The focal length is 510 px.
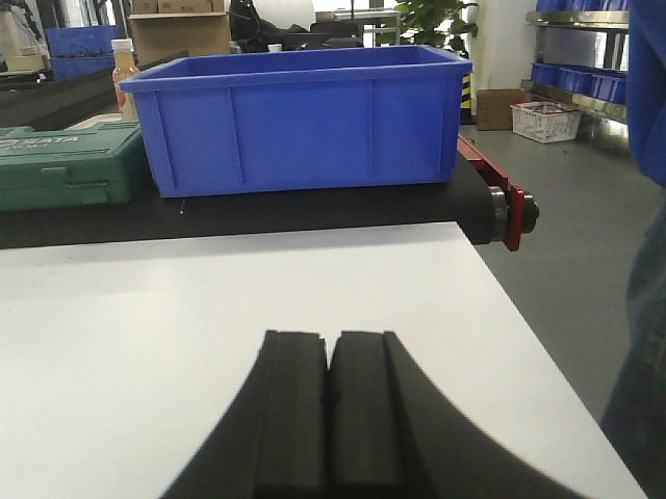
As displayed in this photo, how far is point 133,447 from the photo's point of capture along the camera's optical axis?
38.5 cm

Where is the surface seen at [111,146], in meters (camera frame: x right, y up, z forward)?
(-0.336, 0.131, 0.789)

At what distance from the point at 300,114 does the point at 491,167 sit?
334 mm

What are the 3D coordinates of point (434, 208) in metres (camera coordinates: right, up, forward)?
(0.146, 0.034, 0.745)

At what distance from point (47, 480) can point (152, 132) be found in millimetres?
489

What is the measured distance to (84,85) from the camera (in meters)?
1.437

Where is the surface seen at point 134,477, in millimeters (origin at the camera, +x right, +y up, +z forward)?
(-137, -171, 361)

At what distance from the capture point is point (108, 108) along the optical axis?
1.524 meters

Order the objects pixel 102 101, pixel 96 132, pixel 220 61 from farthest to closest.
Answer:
pixel 102 101
pixel 220 61
pixel 96 132

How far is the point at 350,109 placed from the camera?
0.719 meters

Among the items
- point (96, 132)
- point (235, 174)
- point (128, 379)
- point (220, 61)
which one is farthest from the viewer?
point (220, 61)

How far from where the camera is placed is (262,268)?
25.25 inches

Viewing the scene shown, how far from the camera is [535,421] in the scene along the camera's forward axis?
0.388m

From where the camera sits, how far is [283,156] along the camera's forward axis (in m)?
0.748

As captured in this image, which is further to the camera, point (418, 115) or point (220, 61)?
point (220, 61)

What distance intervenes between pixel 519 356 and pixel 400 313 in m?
0.123

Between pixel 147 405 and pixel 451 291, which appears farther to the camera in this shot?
pixel 451 291

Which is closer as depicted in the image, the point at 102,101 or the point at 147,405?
the point at 147,405

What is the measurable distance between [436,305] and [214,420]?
0.251 metres

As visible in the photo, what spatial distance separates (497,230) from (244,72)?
57.0cm

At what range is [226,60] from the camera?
99.5cm

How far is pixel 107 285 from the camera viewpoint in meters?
0.623

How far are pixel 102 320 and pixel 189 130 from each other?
11.78 inches
